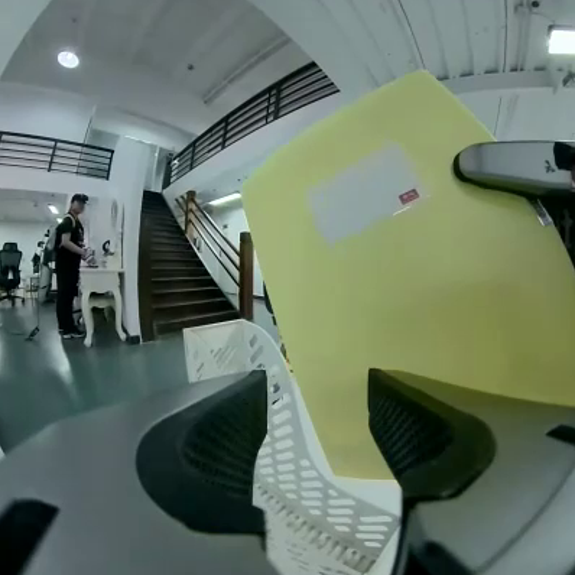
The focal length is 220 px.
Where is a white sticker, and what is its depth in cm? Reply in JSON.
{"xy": [380, 187], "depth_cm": 16.0}
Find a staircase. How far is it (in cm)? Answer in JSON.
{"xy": [178, 295], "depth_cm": 265.7}
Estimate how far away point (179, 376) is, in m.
1.430
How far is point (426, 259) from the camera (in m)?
0.142
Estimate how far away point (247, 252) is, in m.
2.934
